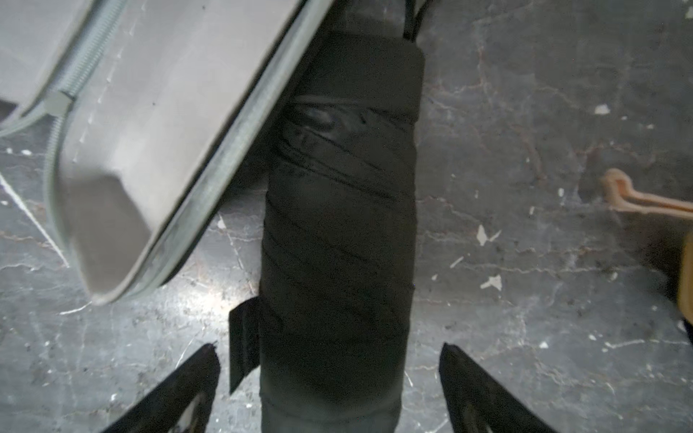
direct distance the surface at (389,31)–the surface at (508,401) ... 0.13 m
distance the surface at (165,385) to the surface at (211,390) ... 0.02 m
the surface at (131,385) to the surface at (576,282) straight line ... 0.24 m
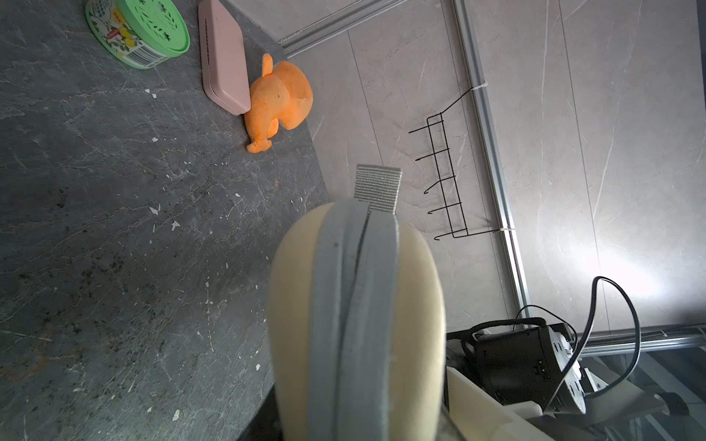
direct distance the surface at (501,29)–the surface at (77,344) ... 0.90 m
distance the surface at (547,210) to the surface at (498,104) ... 0.30 m
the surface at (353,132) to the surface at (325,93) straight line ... 0.14 m
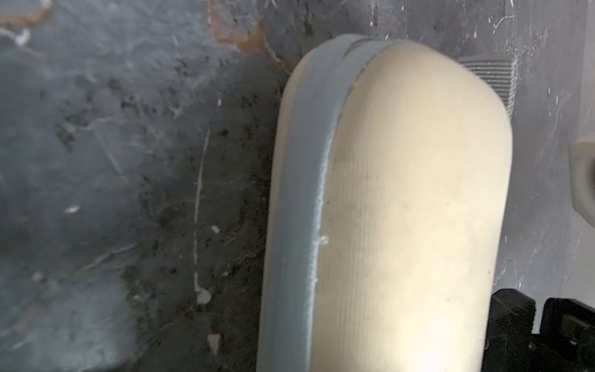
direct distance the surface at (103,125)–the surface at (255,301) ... 0.06 m
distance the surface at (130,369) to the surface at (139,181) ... 0.04 m
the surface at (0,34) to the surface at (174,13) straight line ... 0.03 m
